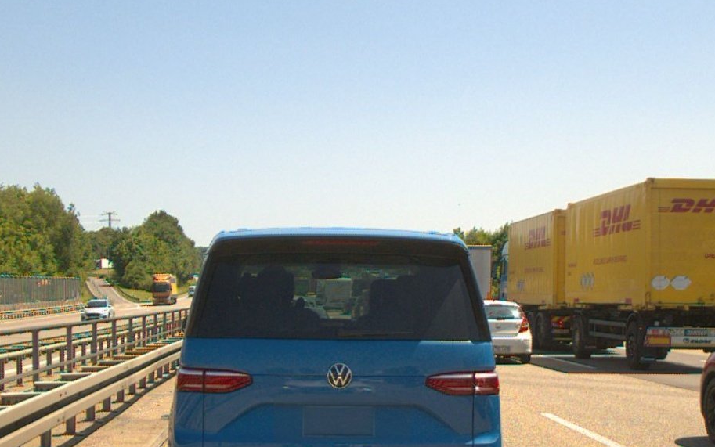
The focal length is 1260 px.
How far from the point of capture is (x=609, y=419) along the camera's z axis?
53.1 feet

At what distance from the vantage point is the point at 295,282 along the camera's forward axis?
798 centimetres

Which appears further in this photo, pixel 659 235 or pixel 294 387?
pixel 659 235

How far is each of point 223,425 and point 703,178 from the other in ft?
75.1

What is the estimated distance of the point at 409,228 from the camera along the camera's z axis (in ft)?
24.3

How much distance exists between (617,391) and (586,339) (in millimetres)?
12464

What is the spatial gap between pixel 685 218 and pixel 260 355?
2258 centimetres

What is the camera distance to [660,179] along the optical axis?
2786cm

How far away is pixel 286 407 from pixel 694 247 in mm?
22511

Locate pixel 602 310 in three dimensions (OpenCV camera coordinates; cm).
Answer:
(654, 221, 3382)

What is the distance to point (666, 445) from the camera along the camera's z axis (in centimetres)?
1349

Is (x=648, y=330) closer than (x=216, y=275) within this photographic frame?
No

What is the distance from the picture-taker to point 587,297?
1292 inches

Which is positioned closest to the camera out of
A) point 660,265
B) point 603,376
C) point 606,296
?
point 603,376

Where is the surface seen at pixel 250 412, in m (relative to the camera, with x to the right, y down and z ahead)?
(-0.56, 0.95, 6.65)

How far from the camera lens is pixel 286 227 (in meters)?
7.28

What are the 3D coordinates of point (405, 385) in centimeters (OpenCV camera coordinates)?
(25, 81, 664)

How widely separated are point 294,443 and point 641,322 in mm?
22773

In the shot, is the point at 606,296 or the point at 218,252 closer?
the point at 218,252

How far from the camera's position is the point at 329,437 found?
6.63 meters

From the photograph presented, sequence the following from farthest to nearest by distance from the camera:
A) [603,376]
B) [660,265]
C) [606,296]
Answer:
[606,296], [660,265], [603,376]

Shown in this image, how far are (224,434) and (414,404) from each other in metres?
1.02

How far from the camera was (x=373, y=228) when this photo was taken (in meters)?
7.44
